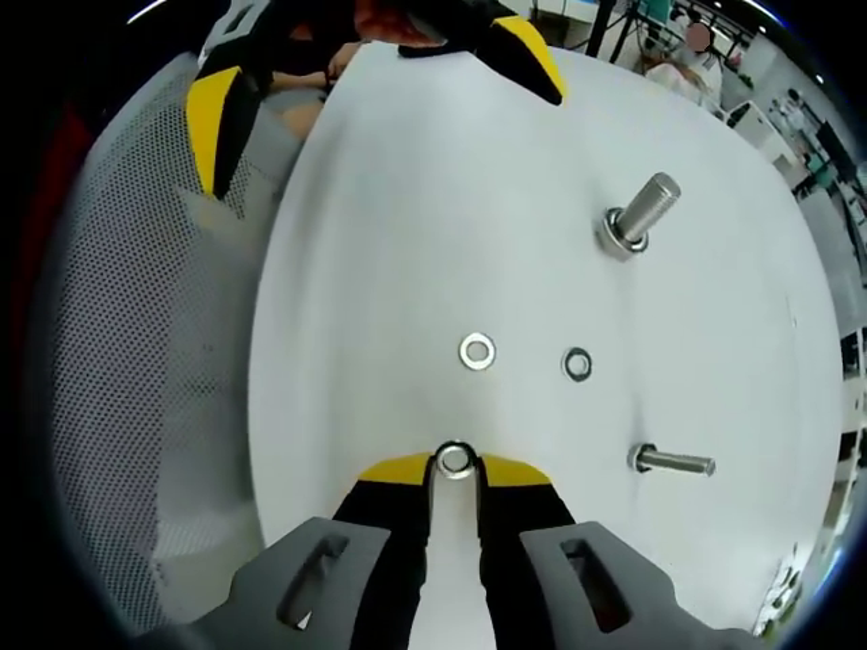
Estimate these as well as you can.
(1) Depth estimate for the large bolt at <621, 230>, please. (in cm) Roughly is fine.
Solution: I'd say 15 cm.
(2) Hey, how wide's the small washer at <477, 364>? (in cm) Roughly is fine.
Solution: 2 cm or so.
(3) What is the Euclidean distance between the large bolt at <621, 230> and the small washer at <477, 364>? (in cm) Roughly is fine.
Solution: About 12 cm apart.
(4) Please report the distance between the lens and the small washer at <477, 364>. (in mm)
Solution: The small washer at <477, 364> sits about 146 mm away.
